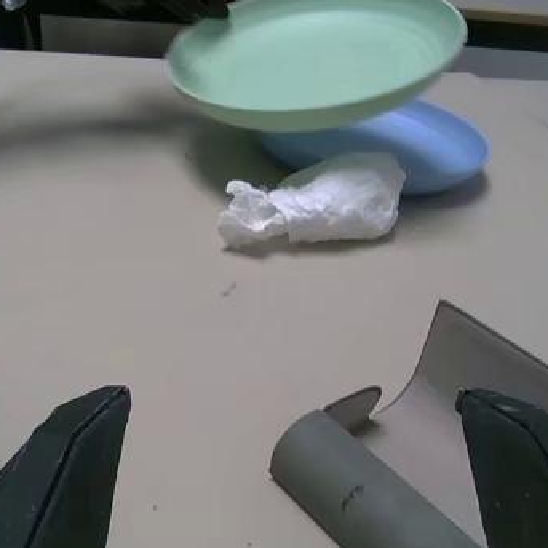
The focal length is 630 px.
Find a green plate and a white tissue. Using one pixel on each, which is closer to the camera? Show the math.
Green plate: at (323, 55), depth ≈ 42.5 cm
White tissue: at (344, 197), depth ≈ 35.9 cm
Compare the depths: 35.9 < 42.5
Closer to the camera: white tissue
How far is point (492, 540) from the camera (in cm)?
10.6
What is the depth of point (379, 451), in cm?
24.6
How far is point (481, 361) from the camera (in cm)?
24.5
